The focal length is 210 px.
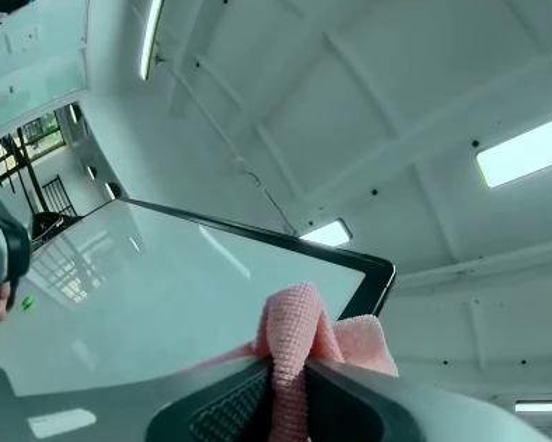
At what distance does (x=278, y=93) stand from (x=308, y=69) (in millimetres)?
510

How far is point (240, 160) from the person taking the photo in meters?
2.176

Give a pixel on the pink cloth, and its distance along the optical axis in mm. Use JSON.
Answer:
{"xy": [296, 375], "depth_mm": 82}

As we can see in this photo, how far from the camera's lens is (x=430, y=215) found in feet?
5.903

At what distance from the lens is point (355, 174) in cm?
221.2

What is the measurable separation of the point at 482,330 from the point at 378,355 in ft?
9.178

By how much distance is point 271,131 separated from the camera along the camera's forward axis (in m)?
2.809

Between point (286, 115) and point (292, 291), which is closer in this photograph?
point (292, 291)

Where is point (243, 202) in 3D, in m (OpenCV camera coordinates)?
(-0.600, -0.337, 3.897)

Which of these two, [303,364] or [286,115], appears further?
[286,115]

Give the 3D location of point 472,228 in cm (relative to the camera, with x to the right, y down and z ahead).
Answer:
(179.9, 0.3, 151.6)

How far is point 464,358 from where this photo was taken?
68.51 inches

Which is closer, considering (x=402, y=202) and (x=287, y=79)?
(x=402, y=202)

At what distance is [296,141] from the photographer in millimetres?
2612

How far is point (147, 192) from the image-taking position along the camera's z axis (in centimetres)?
334.9

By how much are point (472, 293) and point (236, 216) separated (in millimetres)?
3698

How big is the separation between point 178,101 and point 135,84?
1020mm

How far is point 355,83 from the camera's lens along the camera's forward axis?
6.024 feet
